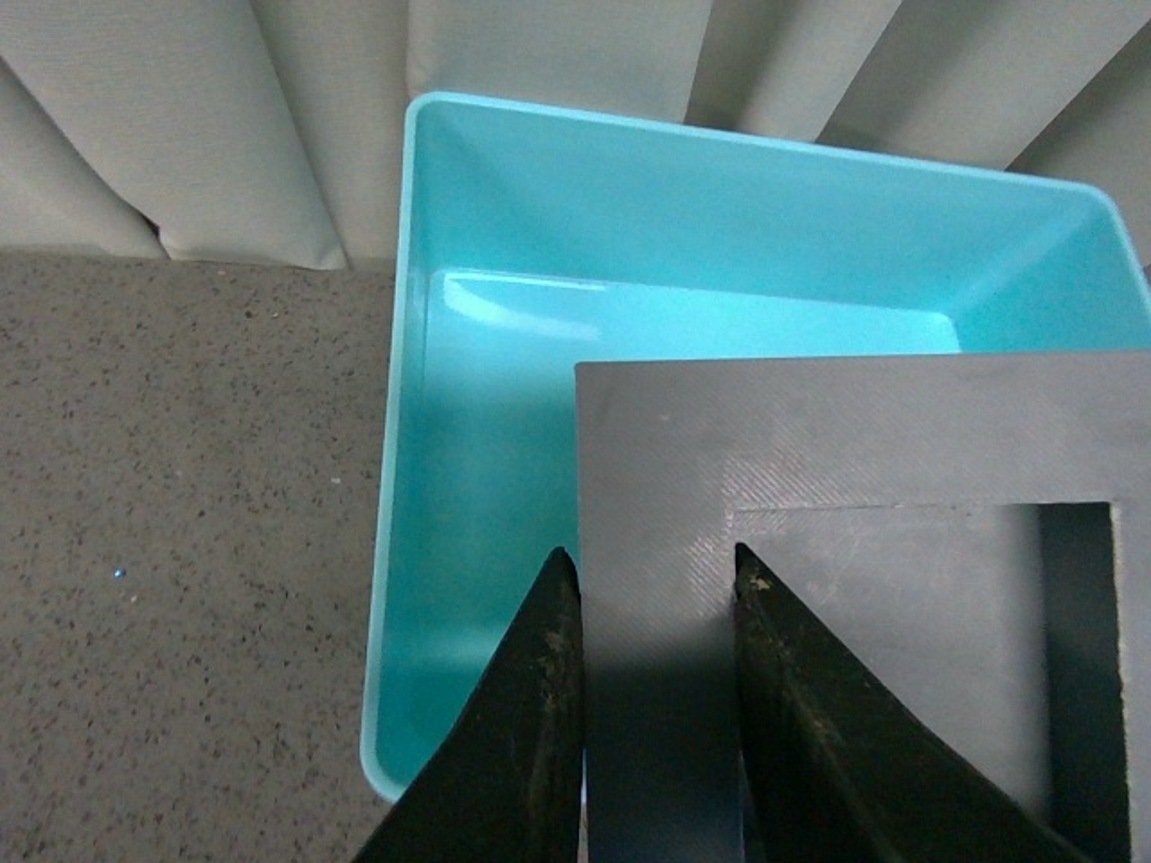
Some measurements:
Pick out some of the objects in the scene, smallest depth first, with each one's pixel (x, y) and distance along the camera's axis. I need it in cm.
1. gray curtain: [216, 130], 25.3 cm
2. turquoise plastic bin: [536, 241], 34.0 cm

